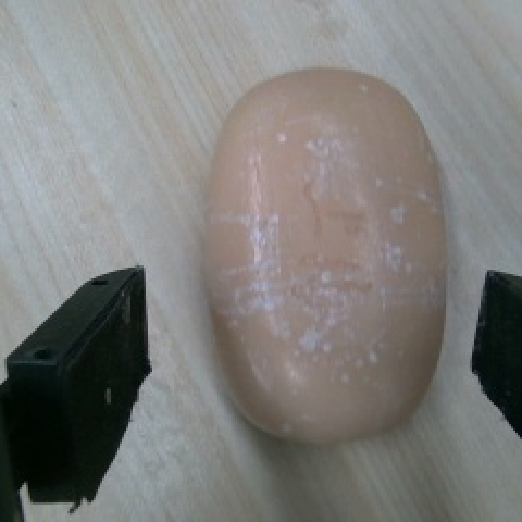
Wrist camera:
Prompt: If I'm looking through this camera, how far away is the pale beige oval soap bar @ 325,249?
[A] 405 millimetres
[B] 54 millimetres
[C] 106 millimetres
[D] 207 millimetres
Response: [C]

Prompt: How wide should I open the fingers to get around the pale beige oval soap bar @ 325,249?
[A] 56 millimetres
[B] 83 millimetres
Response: [A]

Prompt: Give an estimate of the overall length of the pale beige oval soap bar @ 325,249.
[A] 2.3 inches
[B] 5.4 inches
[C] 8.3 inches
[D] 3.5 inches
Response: [D]

